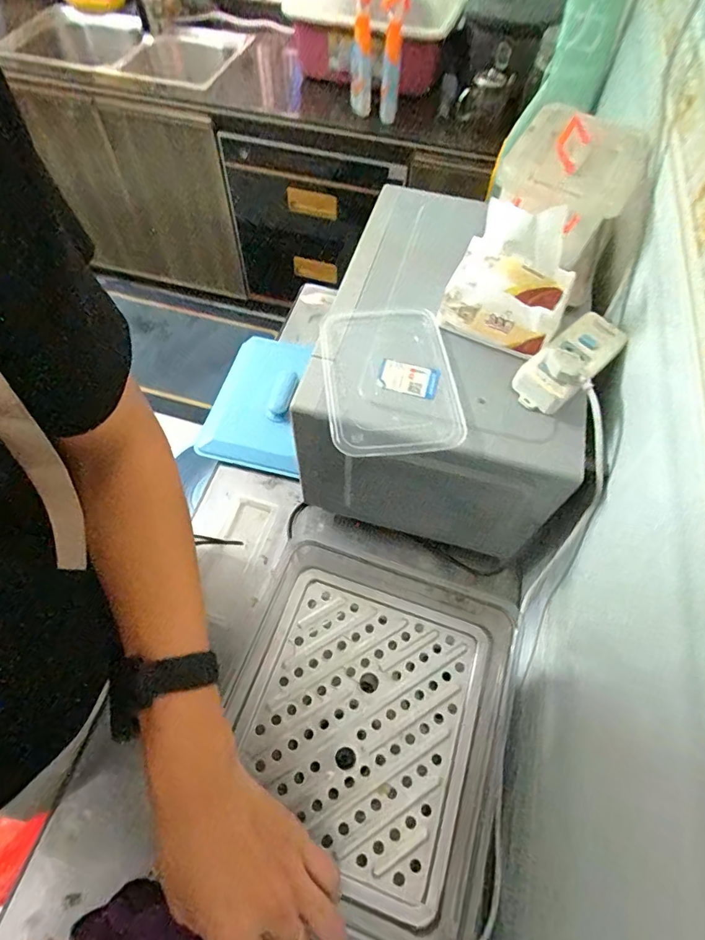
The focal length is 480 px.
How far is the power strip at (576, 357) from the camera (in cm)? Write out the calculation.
Edges: (522, 405), (613, 324)
Physical span ≈ 13.6 cm
Span in pixels = sqrt((613 - 522)^2 + (405 - 324)^2) = 122 px
Distance = focal length * physical span / span in pixels = 480 * 13.6 / 122 = 53.5 cm
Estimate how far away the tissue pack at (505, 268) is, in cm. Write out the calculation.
Edges: (560, 206), (504, 351)
Physical span ≈ 17.3 cm
Span in pixels = sqrt((560 - 504)^2 + (351 - 206)^2) = 155 px
Distance = focal length * physical span / span in pixels = 480 * 17.3 / 155 = 53.6 cm
